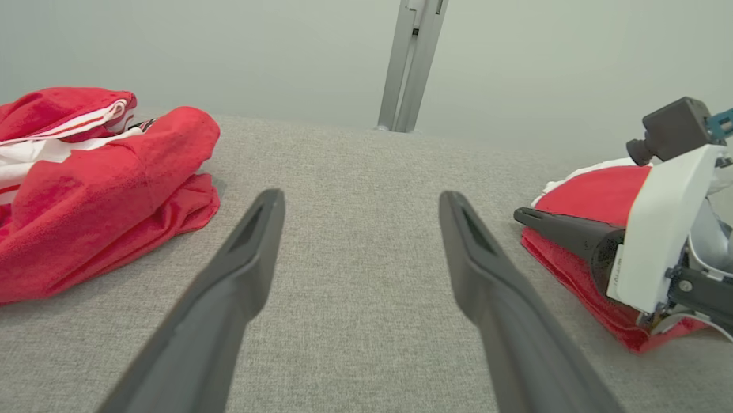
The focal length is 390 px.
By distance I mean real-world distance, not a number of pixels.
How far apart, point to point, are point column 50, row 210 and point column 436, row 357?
Around 21.6 cm
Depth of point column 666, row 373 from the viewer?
Around 24.4 cm
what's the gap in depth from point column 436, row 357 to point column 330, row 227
Around 6.8 cm
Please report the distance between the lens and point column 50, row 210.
Around 18.1 cm
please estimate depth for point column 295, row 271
Around 25.3 cm
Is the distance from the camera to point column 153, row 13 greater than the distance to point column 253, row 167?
Yes
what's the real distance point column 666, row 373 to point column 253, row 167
Around 33.0 cm
